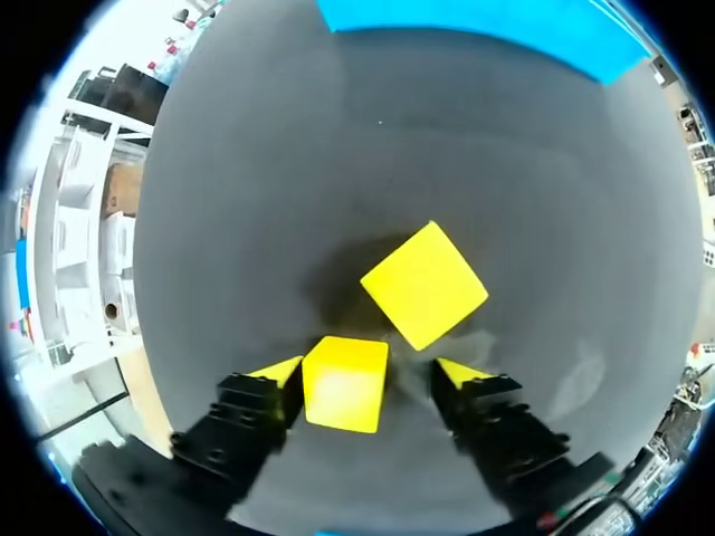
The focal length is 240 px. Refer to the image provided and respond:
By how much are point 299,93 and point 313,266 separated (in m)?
0.100

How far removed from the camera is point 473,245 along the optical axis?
9.5 cm

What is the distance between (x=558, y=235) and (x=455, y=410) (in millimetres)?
95

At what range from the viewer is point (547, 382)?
9.3 cm

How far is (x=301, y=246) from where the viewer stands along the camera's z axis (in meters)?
0.106

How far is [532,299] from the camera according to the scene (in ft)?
0.304

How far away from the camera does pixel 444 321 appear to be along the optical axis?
7.2 cm

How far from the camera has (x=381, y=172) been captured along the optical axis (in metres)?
0.099

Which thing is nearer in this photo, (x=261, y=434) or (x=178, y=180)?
(x=261, y=434)

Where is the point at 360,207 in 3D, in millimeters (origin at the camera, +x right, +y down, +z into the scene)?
(-4, -29, 101)

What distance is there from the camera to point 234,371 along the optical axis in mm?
119

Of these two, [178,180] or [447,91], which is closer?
[447,91]

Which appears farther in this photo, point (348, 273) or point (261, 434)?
point (348, 273)

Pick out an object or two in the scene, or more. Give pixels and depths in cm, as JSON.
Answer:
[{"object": "tabletop", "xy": [536, 169], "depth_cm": 8.7}, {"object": "yellow cube", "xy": [348, 383], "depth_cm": 7.7}]

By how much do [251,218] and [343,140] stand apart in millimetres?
61

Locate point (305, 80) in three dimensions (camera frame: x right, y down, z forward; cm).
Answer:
(-3.7, -11.3, 10.0)

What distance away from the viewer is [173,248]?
0.120m

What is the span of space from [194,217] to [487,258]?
0.543 feet
